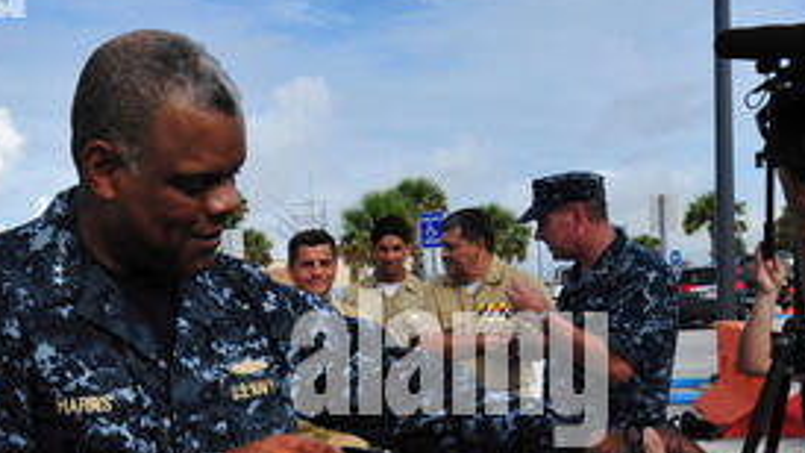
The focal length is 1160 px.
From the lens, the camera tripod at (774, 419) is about 2.07 m away.
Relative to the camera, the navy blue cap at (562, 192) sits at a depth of 2.89 m.
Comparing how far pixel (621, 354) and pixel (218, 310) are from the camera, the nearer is pixel (218, 310).
